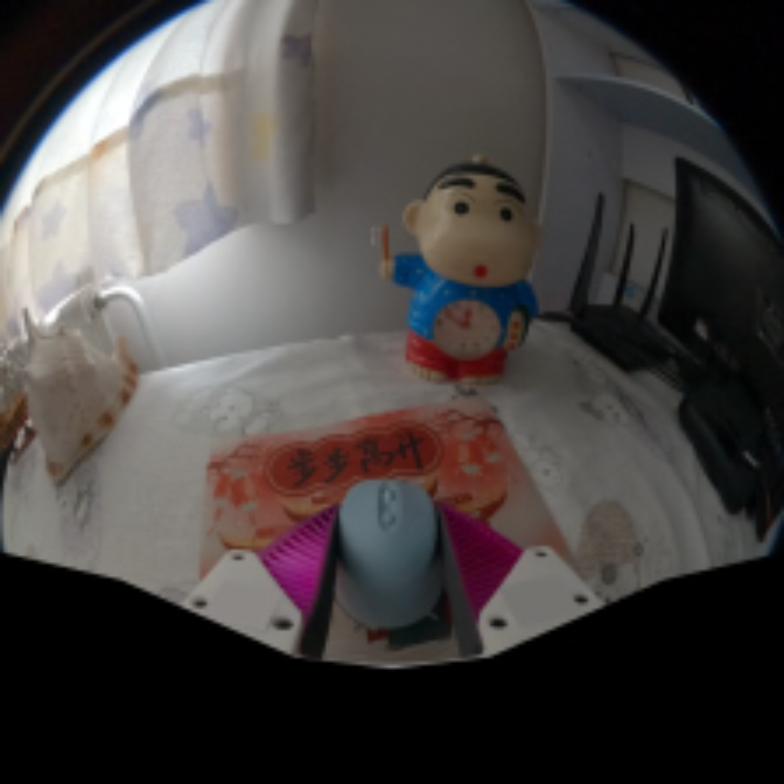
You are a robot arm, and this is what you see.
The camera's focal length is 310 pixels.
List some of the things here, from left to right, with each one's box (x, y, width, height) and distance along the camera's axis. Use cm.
- red mouse pad: [200, 399, 370, 179]; 24.6 cm
- cartoon boy figurine: [382, 158, 157, 227]; 25.3 cm

